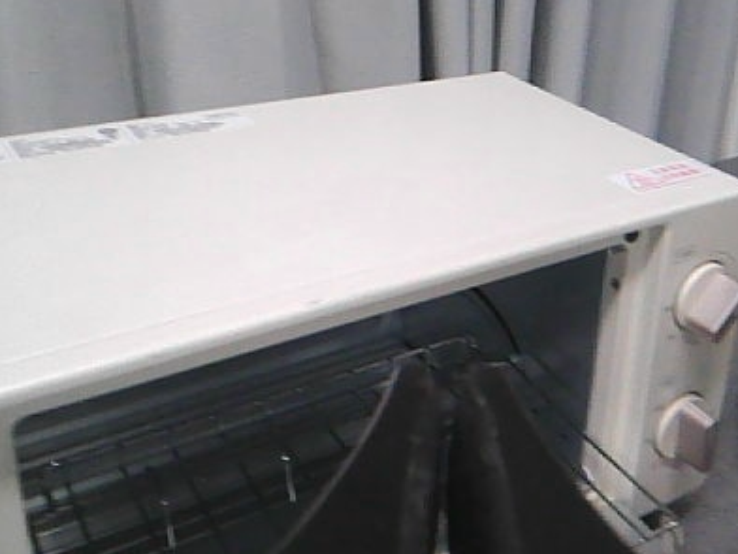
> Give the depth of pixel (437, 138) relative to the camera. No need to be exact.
about 46cm
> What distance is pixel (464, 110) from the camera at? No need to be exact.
about 50cm
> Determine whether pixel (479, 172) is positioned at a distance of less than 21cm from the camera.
no
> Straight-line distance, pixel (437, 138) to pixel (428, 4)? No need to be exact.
about 30cm
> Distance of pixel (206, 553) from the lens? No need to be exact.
about 47cm
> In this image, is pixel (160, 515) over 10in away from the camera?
yes
